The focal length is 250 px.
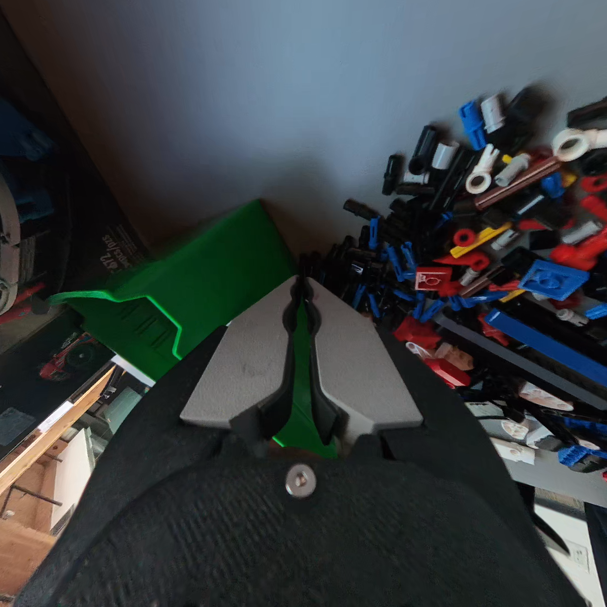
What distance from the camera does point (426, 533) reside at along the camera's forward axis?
0.142 feet

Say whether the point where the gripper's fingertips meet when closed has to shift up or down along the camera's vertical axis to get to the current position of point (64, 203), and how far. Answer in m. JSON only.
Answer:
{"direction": "up", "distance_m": 0.070}

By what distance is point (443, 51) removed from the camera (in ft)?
0.272

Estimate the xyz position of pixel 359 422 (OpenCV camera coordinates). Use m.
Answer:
(0.014, 0.030, 0.065)

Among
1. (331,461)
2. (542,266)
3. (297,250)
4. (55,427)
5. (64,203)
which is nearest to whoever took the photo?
(331,461)

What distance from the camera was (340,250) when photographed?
15.5 cm

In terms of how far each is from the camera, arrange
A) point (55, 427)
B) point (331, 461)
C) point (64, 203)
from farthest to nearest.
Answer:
1. point (55, 427)
2. point (64, 203)
3. point (331, 461)

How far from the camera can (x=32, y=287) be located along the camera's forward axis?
215 mm

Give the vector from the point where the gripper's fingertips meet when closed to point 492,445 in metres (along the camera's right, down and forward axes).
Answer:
(0.044, 0.048, -0.093)

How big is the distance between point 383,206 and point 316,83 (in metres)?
0.059

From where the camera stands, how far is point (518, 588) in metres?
0.038

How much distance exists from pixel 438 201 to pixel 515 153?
0.026 metres

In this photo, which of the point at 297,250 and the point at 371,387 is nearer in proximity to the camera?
the point at 371,387

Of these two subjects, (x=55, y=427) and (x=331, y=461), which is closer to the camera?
(x=331, y=461)

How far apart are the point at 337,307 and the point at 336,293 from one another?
3.06 inches

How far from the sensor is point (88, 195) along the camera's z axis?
0.746 ft

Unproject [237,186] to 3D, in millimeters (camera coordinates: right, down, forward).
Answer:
(-43, -76, 166)

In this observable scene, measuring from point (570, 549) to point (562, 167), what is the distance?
2721 millimetres

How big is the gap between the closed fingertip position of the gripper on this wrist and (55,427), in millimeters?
5309

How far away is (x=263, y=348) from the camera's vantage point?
8.6cm

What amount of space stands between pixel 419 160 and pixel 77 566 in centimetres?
14.2

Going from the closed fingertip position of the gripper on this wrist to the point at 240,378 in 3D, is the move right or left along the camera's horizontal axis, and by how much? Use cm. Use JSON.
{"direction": "left", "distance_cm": 1.8}

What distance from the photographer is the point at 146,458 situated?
5.7 centimetres

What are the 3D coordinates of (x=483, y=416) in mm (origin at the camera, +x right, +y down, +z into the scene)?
(138, 87, 195)

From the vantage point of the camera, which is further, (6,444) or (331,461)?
(6,444)

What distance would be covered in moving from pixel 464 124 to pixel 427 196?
2.6 centimetres

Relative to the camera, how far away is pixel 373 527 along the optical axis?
0.044 meters
